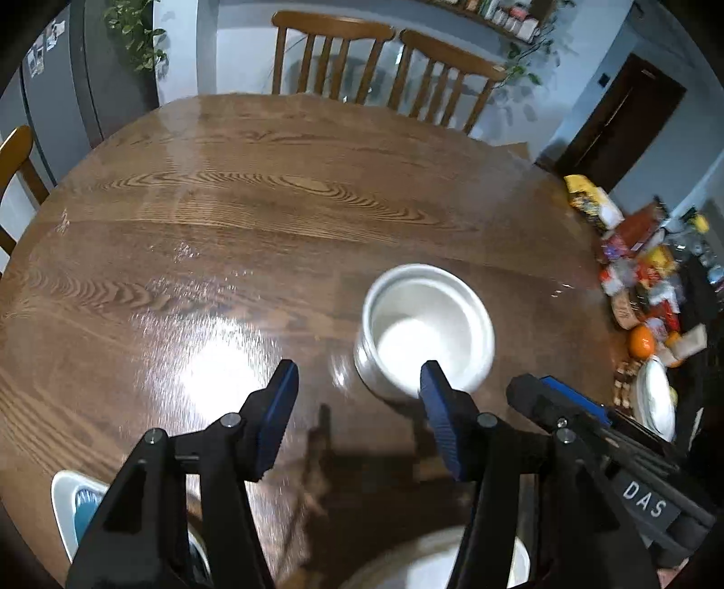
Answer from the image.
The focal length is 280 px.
how far is it the spot at pixel column 556, row 290 to the round brown wooden table at column 272, row 204 -> 35.9 centimeters
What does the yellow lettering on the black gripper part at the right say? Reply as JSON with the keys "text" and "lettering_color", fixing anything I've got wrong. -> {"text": "DAS", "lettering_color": "white"}
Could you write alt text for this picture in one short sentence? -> A black two-fingered gripper reaches toward an empty white bowl on a shiny brown table.
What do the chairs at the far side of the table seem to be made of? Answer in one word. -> Wood
